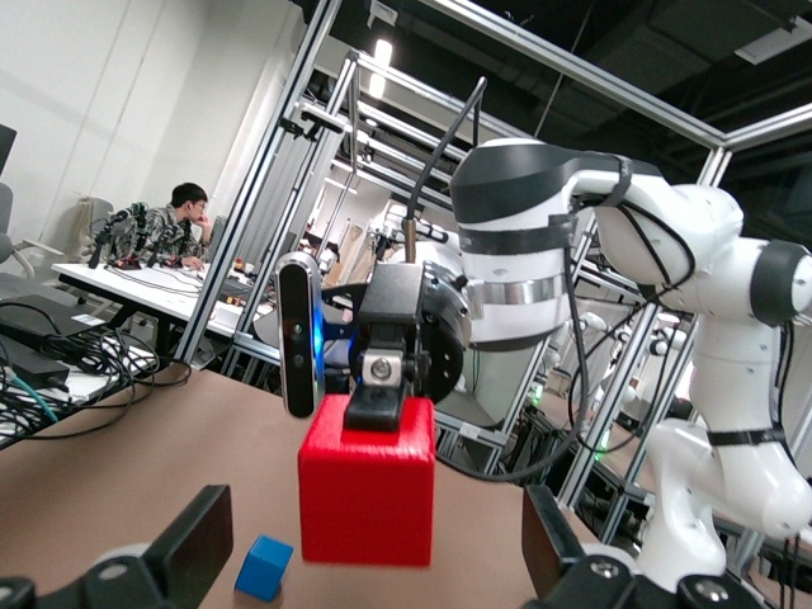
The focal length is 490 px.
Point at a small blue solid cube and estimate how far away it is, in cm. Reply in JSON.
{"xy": [267, 561], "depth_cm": 61.2}
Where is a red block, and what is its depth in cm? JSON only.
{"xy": [364, 481], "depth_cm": 23.1}
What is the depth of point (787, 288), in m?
0.55
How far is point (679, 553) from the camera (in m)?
0.77
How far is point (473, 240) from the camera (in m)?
0.44
